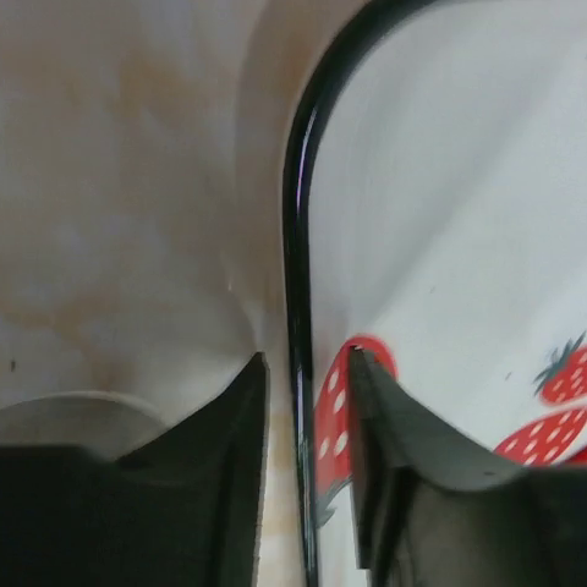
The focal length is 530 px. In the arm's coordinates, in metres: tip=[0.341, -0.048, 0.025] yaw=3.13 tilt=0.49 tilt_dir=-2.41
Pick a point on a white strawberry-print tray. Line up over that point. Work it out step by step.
White strawberry-print tray: pixel (566, 186)
Where the gripper would land: (303, 344)
Gap right in the image ≈ 0.086 m
Gap up in the image ≈ 0.039 m
Image right, in the arm's axes = (cos(yaw), sin(yaw)) = (cos(3.13), sin(3.13)) = (-1.000, 0.012)
Image up, in the arm's axes = (-sin(yaw), cos(yaw)) = (-0.012, -1.000)
Move = gap right × image right + gap up × image up = 0.086 × (-1.000, 0.012) + 0.039 × (-0.012, -1.000) = (-0.086, -0.038) m
Goal = tip + move = (0.341, -0.048) + (-0.086, -0.038) = (0.255, -0.086) m
Distance to move = √((-0.086)² + (-0.038)²) = 0.094 m
Lined up already (within 0.02 m)? 0.094 ≥ 0.02, so no
